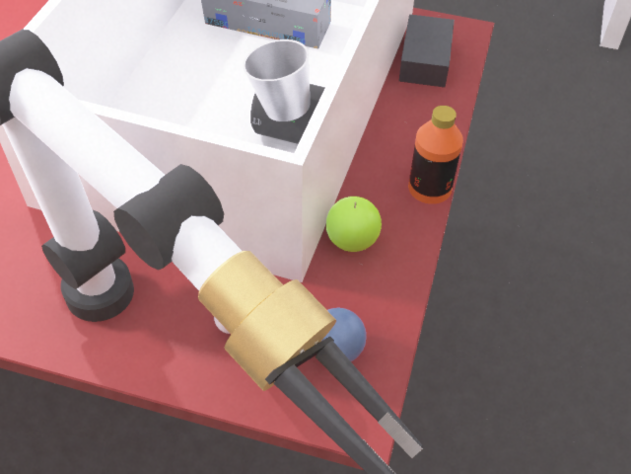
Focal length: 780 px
**Question:** Distance of the bottle at <436, 157> from the lens?
**Answer:** Depth: 1.02 meters.

**Question:** Calculate the distance from the cup at <284, 91> to the box at <427, 50>.
**Answer:** Roughly 0.33 meters.

**Question:** So how far away from us is the box at <427, 50> in this picture?
**Answer:** I'd say 1.23 meters.

**Question:** Camera-to-cup at <284, 91> range?
**Answer:** Maybe 1.01 meters.

**Question:** More than 0.4 meters between the camera and the spot at <341, 330>? (Y/N)
**Answer:** Y

**Question:** If I'm looking through this camera, how far away is the spot at <16, 166>?
**Answer:** 1.02 meters, roughly.

